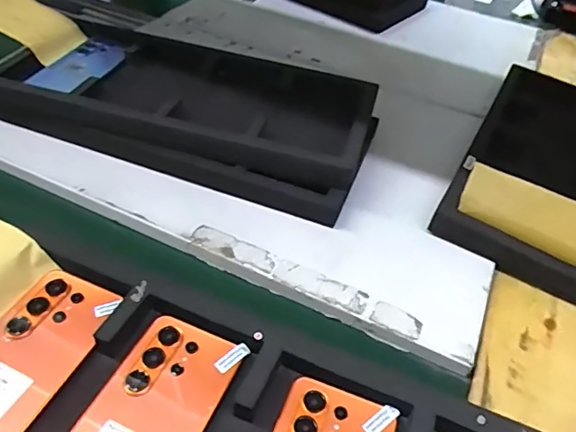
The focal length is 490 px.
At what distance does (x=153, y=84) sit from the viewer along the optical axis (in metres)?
0.64

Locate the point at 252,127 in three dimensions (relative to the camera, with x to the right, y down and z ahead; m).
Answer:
(-0.042, -0.105, 0.582)

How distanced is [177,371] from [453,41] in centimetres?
91.4

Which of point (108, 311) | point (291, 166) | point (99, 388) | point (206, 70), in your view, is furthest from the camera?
point (206, 70)

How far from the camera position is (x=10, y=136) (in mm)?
678

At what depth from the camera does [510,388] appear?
45.2cm

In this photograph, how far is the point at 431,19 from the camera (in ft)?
3.48

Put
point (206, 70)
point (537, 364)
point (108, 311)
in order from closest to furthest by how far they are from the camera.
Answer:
point (108, 311), point (537, 364), point (206, 70)

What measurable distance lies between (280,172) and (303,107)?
0.12m

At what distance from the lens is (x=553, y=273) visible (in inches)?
20.69

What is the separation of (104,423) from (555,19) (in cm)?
128.3

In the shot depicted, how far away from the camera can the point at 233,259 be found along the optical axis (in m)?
0.52

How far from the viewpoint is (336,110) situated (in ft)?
2.05

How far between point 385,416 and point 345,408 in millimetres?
29

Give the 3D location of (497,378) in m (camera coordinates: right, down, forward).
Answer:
(0.195, 0.152, 0.456)

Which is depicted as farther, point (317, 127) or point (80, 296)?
point (317, 127)

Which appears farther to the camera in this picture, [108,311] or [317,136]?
[317,136]

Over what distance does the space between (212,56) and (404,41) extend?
0.44m

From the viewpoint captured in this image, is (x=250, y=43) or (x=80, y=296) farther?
(x=250, y=43)

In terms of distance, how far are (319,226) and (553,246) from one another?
247 mm

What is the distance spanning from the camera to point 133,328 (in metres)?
0.38

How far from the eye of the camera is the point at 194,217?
583 millimetres

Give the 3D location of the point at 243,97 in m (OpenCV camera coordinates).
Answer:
(-0.058, -0.155, 0.638)
